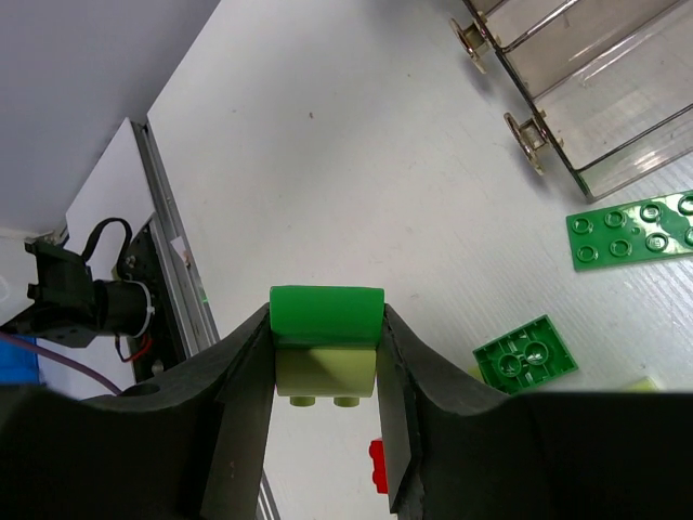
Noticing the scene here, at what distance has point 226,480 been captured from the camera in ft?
0.26

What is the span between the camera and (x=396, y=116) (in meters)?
0.33

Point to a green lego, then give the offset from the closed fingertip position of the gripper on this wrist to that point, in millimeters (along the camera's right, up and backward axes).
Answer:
(326, 314), offset (1, 3, 30)

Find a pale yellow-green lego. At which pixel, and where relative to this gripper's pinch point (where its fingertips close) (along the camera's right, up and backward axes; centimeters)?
[326,374], offset (0.0, -1.7, 1.8)

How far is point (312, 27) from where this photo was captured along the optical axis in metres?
0.41

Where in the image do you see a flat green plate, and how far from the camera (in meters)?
(633, 230), 0.221 meters

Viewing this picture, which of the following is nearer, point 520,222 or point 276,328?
point 276,328

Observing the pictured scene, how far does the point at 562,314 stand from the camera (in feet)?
0.80

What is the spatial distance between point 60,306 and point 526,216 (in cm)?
39.9

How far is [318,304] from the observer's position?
11.9cm

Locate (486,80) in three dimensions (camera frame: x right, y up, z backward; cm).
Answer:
(9.7, 12.9, -29.2)

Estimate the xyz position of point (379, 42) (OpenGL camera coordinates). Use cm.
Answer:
(2.7, 18.8, -35.4)

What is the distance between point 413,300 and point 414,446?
0.24 meters

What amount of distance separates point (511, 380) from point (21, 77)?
651 mm

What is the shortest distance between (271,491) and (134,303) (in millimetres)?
250

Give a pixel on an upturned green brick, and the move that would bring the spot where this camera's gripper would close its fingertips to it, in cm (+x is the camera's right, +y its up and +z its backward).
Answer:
(527,351), offset (10.7, -3.1, -8.6)

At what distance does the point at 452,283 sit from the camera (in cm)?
28.8

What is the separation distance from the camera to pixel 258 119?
43.9 cm

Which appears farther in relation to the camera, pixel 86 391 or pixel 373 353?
pixel 86 391

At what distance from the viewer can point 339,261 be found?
349 millimetres

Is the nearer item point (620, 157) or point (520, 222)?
point (620, 157)
